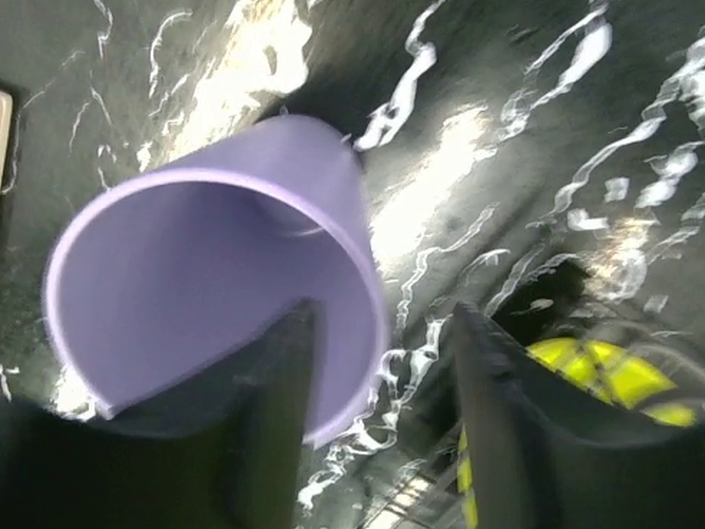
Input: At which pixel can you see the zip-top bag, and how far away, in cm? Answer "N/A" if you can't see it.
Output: N/A
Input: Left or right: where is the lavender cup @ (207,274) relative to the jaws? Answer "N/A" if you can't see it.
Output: left
